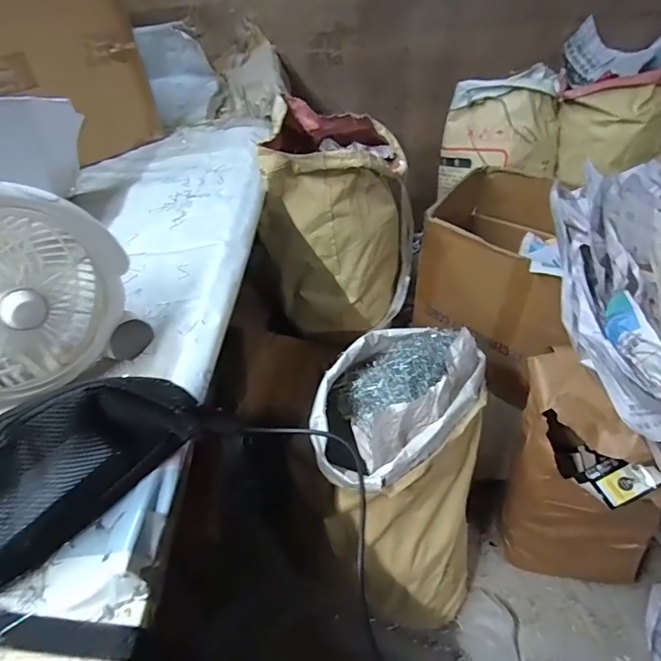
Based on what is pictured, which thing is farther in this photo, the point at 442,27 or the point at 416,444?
the point at 442,27

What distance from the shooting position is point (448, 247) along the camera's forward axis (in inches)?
40.07

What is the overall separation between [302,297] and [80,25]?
68.5 cm

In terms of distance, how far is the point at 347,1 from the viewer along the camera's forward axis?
46.96 inches

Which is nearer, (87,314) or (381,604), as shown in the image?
(87,314)

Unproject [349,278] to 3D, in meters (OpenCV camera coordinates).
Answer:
(0.046, -0.124, 1.066)

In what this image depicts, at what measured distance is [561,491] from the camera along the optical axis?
79.1 centimetres

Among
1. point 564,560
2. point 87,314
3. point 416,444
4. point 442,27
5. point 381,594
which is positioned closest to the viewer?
point 87,314

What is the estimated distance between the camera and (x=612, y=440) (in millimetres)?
709

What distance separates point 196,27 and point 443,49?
0.701m

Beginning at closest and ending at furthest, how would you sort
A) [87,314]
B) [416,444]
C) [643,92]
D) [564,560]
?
[87,314] < [416,444] < [564,560] < [643,92]

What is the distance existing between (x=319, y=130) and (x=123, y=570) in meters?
0.913

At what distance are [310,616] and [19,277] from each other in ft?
2.792

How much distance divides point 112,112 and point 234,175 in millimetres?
312

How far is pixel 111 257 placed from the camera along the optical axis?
529mm

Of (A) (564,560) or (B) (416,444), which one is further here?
(A) (564,560)

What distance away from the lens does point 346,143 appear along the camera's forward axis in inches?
41.59

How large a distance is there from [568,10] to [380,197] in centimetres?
82.6

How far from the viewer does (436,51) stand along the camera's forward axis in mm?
1291

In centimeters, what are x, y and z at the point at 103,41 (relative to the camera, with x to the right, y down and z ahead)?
(-43.9, -56.0, 86.3)

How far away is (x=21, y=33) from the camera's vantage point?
783mm

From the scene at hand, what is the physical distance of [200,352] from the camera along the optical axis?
550 mm

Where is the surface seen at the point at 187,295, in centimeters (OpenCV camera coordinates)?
(-20.6, -5.1, 64.2)
